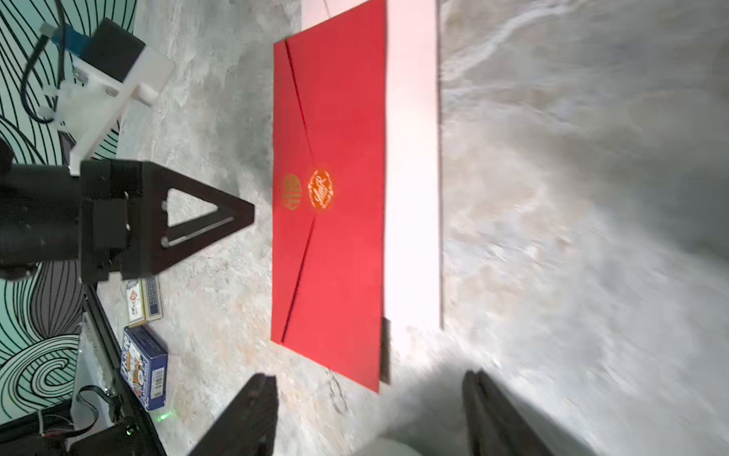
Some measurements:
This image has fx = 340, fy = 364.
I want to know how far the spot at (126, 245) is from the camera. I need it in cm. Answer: About 21.2cm
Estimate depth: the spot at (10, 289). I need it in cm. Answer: About 55.9cm
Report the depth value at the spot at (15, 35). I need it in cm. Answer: About 41.7cm
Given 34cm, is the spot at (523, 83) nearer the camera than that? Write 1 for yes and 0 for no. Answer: 1
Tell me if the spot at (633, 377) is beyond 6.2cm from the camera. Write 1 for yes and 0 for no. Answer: 1
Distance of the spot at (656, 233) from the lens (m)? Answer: About 0.125m
